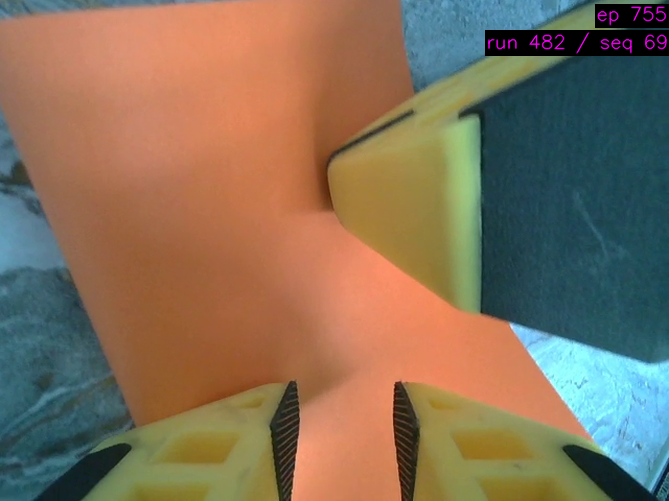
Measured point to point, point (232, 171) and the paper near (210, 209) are 0.9 cm apart.
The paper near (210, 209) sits 7.9 cm from the camera.
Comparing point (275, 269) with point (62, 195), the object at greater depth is point (275, 269).
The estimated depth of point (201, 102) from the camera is 7.5 cm.
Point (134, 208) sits 7.0 cm from the camera.
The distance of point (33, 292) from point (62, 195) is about 1.6 cm.
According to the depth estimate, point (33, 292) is 6.4 cm from the camera.
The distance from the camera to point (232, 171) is 8.1 cm.
